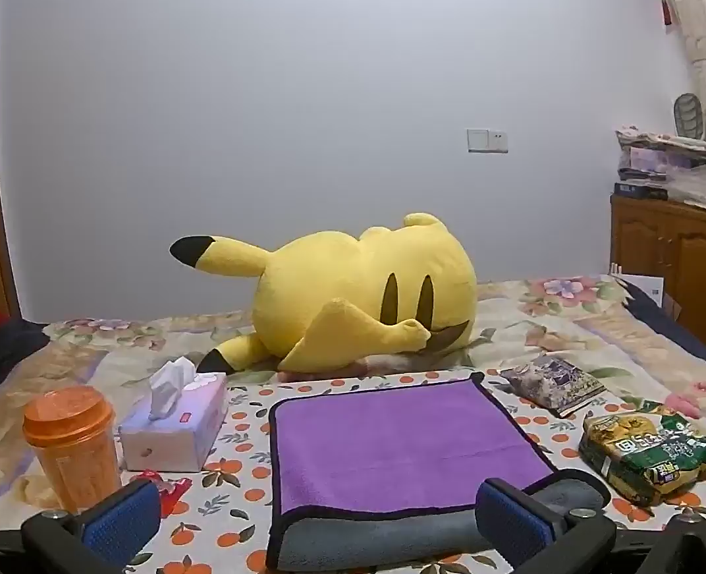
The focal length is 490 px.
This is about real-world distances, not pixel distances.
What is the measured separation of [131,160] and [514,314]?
4.929ft

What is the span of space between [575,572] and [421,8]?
2.070 m

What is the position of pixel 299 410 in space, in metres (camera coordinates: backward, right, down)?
(-0.630, -0.070, 0.162)

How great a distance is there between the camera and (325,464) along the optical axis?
495 mm

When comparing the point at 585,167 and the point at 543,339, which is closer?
the point at 543,339

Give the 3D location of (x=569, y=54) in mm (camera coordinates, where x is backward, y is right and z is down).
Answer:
(-1833, 946, -1054)

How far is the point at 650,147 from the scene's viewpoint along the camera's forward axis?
5.609ft

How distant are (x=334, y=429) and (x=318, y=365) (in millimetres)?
202

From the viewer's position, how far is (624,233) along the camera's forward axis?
191.7cm

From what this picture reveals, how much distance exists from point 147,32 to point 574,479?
1.993 m

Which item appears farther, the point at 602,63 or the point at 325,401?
the point at 602,63

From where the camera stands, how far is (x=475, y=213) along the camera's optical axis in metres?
1.944

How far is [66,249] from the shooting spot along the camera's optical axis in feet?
5.815

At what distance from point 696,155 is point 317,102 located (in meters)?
1.569

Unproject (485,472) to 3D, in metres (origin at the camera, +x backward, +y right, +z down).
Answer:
(-0.468, 0.140, 0.187)

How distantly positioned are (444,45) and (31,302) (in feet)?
6.630

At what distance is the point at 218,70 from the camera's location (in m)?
1.712

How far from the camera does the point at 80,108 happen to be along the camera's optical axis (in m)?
1.660

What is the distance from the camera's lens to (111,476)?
364 mm

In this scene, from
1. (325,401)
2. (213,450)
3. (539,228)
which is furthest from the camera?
(539,228)

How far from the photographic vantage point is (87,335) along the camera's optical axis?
3.148ft

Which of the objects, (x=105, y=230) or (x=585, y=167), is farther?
(x=585, y=167)

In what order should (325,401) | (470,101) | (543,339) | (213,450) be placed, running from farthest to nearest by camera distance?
(470,101), (543,339), (325,401), (213,450)
